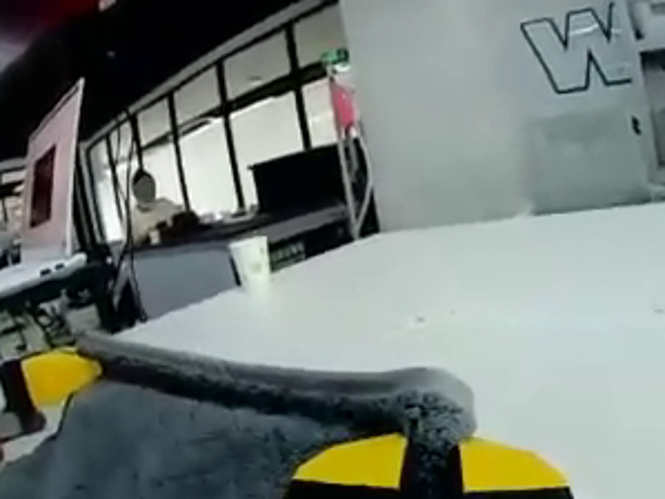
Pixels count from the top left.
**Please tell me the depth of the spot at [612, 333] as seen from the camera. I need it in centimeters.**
About 24.1 centimeters

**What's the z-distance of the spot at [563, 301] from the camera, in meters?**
About 0.300 meters

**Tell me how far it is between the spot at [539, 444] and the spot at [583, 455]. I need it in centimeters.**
About 2.0 centimeters

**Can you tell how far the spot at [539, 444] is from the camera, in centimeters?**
About 16.8 centimeters

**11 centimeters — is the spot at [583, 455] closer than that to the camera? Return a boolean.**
False

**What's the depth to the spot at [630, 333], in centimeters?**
About 23.4 centimeters

